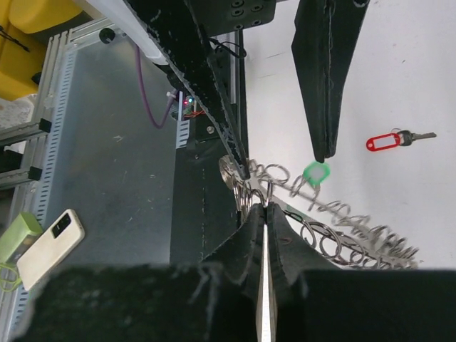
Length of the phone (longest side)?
17.5 centimeters.
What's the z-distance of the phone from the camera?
62.1 centimeters.
